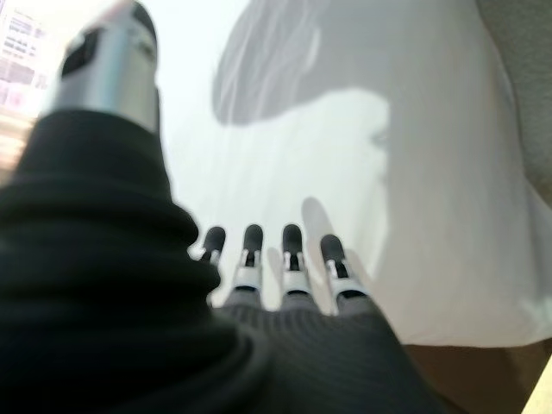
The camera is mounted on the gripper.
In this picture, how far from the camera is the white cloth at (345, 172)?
177 mm
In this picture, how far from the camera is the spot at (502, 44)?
155 mm
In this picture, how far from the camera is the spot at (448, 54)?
150 mm
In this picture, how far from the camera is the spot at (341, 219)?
179 mm
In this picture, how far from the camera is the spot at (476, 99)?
151 mm
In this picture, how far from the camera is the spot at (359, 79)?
168 mm
